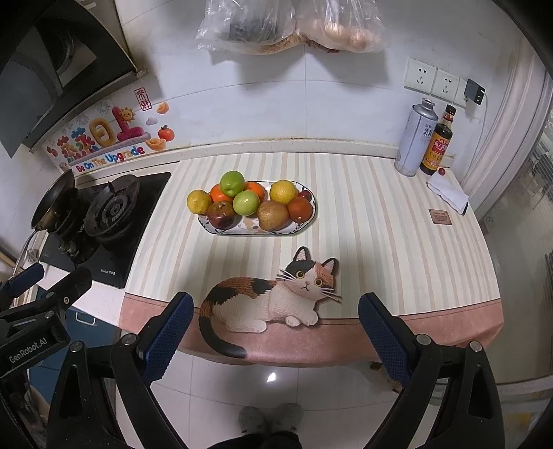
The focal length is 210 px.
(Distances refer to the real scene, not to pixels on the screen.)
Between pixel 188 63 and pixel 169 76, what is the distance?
0.068 m

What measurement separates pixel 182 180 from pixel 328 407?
1.220m

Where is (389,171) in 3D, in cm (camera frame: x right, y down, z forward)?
(34.2, -18.6, 55.4)

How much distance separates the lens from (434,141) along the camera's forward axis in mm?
448

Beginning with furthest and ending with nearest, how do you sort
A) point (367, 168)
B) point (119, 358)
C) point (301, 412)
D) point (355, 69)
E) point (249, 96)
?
point (301, 412) > point (367, 168) > point (249, 96) > point (355, 69) > point (119, 358)

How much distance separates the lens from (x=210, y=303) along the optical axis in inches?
15.72

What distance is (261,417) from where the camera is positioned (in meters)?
0.796

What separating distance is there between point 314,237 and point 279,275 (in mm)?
115

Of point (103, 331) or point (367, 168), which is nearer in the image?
point (367, 168)

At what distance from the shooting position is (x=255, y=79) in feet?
1.421

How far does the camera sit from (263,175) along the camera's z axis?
0.575 metres

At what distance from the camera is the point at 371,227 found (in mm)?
460

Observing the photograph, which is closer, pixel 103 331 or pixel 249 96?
pixel 249 96

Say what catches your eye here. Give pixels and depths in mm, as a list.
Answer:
- oval patterned plate (221, 230): 470 mm
- folded cloth (447, 194): 475 mm
- cat-shaped mat (272, 296): 399 mm
- white can (416, 137): 431 mm
- brown pear (272, 215): 418 mm
- sauce bottle (439, 141): 436 mm

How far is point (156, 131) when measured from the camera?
0.563 metres

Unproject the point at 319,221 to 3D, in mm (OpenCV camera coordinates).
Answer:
(102, -30, 481)

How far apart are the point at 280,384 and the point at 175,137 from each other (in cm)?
118.9

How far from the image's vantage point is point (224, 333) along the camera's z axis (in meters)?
0.365
